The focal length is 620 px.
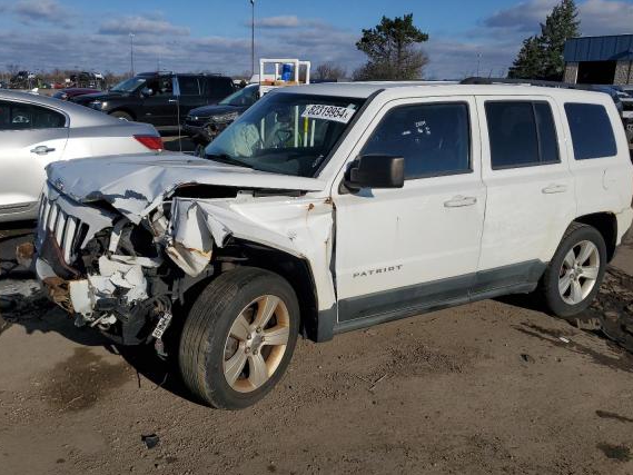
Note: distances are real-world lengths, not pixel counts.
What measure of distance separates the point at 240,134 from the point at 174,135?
15.0 meters

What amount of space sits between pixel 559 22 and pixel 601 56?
13.9 m

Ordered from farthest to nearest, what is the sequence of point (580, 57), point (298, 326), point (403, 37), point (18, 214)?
point (580, 57) > point (403, 37) > point (18, 214) > point (298, 326)

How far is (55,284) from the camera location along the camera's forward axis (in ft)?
11.1

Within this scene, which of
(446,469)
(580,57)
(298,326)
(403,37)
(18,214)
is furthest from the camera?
(580,57)

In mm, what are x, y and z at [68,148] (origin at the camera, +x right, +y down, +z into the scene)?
(-2579, -925, 6459)

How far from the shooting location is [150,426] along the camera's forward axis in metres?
3.42

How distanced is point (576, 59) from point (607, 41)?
3193mm

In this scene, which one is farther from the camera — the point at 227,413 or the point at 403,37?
the point at 403,37

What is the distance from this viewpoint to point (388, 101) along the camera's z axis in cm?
395

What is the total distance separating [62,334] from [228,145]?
1.82m

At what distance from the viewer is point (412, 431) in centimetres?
349

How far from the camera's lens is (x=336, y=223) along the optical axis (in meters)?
3.59

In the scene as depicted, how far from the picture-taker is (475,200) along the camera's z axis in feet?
13.8

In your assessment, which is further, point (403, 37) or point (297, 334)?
point (403, 37)

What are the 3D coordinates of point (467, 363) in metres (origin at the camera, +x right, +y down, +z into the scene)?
(1.07, 0.89, 4.39)

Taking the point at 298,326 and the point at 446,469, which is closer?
the point at 446,469

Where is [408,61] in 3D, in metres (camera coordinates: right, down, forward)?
(4.69, -8.93, 31.69)

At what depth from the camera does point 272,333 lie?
364 centimetres

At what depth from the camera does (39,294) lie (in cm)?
510

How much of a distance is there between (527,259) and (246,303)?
7.94ft

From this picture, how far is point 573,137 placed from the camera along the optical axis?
4899mm

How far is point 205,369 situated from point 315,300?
30.3 inches
